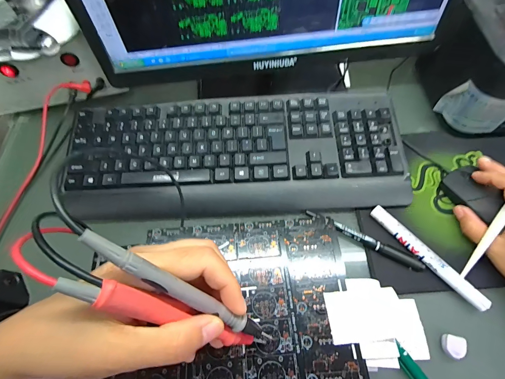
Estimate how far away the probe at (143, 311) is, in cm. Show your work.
Opposite edges: (56, 279), (251, 343)
Real size across the view ~ 12.7 cm
Size in pixels = sqrt((251 - 56)**2 + (343 - 279)**2) = 205 px
Focal length ~ 280 px
Depth = focal length * real size / size in pixels = 280 * 12.7 / 205 = 17.3 cm
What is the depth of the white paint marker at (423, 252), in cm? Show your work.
Opposite edges: (372, 209), (488, 309)
Real size across the view ~ 17.1 cm
Size in pixels = sqrt((488 - 372)**2 + (309 - 209)**2) = 153 px
Depth = focal length * real size / size in pixels = 280 * 17.1 / 153 = 31.3 cm
